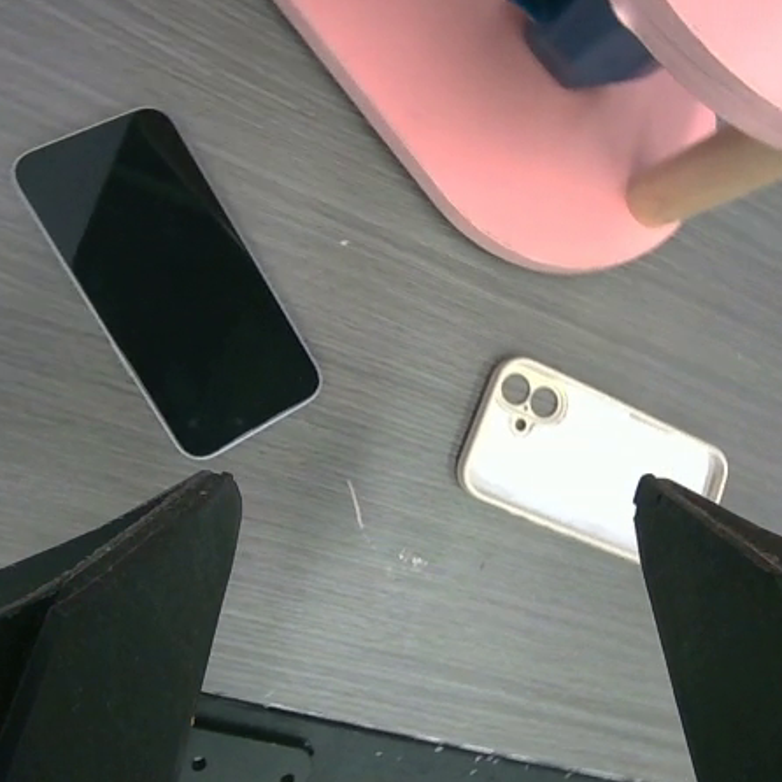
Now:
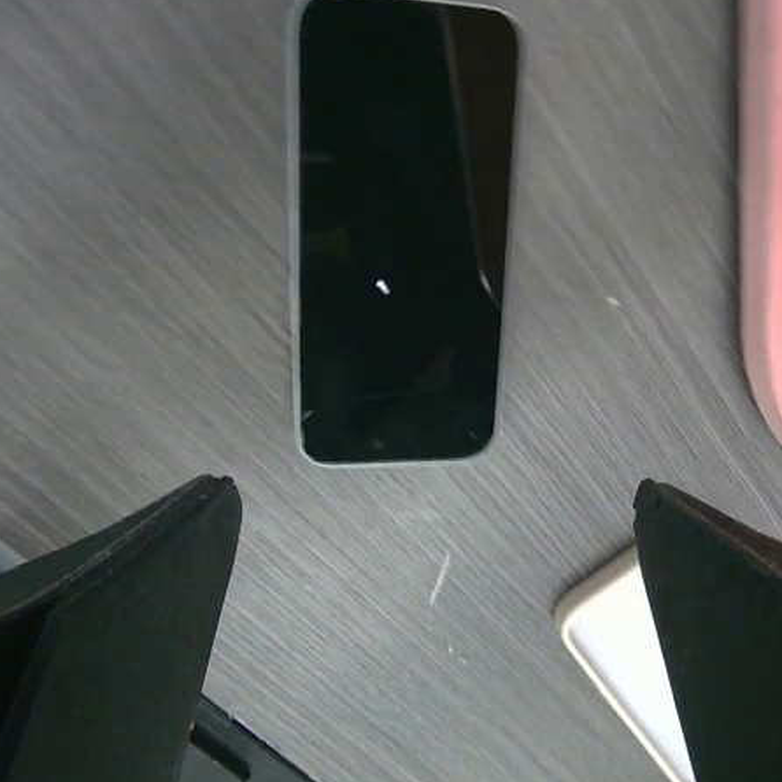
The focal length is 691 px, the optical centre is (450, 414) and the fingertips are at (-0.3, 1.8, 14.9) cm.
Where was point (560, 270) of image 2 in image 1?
[294, 242]
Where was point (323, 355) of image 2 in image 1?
[160, 377]
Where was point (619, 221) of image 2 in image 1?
[312, 190]
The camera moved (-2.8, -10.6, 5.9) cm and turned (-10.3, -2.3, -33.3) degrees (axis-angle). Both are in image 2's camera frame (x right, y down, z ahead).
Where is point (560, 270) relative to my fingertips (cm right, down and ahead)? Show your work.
Same point in image 1: (294, 242)
Lens distortion: small
Corrected for the turn = (294, 242) rotated by (10.3, 2.3, 33.3) degrees = (476, 55)
Shift in y = 55 - 270 = -215 px
Pixels from centre = 55 - 414 = -359 px
Depth = (focal length · move down - pixels from centre · move ahead) / shift = (691 · (-10.6) - (-359) · 5.9) / (-215) = (-7324.6 - (-2118.1)) / (-215) = -5206.5 / (-215) = 24.2 cm
Right of the camera = (x - centre x) · depth / focal length = (560 - 450) · 24.2 / 691 = 3.9 cm
Down from the camera = (y - centre y) · depth / focal length = (270 - 414) · 24.2 / 691 = -5.0 cm
Offset = (right, down, depth) - fingertips = (3.9, -5.0, 24.2) - (-0.3, 1.8, 14.9) = (4.2, -6.8, 9.3) cm
Between the fingers? no
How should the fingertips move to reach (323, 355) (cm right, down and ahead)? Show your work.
Same point in image 1: (160, 377)
Lens distortion: small
Corrected for the turn = (160, 377) rotated by (10.3, 2.3, 33.3) degrees = (284, 106)
Shift in y = 106 - 355 = -249 px
Pixels from centre = 106 - 414 = -308 px
Depth = (focal length · move down - pixels from centre · move ahead) / shift = (691 · (-10.6) - (-308) · 5.9) / (-249) = (-7324.6 - (-1817.2)) / (-249) = -5507.4 / (-249) = 22.1 cm
Right of the camera = (x - centre x) · depth / focal length = (323 - 450) · 22.1 / 691 = -4.1 cm
Down from the camera = (y - centre y) · depth / focal length = (355 - 414) · 22.1 / 691 = -1.9 cm
Offset = (right, down, depth) - fingertips = (-4.1, -1.9, 22.1) - (-0.3, 1.8, 14.9) = (-3.8, -3.7, 7.2) cm
Between the fingers? no
